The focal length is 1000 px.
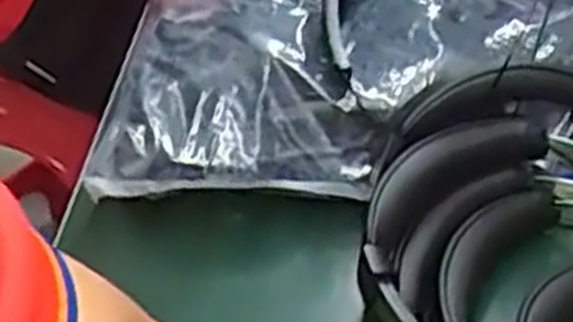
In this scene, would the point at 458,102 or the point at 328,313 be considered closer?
the point at 458,102

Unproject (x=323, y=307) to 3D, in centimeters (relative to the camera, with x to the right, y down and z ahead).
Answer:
(1.9, 7.6, 52.8)

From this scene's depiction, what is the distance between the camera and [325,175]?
0.501 meters

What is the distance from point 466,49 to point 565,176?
8.1 cm

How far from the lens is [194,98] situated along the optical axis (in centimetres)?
49.2

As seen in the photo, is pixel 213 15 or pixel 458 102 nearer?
pixel 458 102

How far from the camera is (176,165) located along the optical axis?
48.4cm

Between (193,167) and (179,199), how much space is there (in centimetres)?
3.8

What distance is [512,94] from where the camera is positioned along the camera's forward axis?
1.550ft

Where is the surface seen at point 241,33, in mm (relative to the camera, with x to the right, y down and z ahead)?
(-22, -64, 507)

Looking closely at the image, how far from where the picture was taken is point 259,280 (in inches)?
20.94

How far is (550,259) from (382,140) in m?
0.102

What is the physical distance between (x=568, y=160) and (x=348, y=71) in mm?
118

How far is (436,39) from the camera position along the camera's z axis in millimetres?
499

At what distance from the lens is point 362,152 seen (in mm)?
497

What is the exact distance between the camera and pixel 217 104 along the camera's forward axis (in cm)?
49.1

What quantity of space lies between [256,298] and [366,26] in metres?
0.154

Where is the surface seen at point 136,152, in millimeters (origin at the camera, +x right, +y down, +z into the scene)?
(-72, -4, 494)

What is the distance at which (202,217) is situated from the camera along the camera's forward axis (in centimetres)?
52.1

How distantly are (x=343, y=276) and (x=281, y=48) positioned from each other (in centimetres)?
12.1
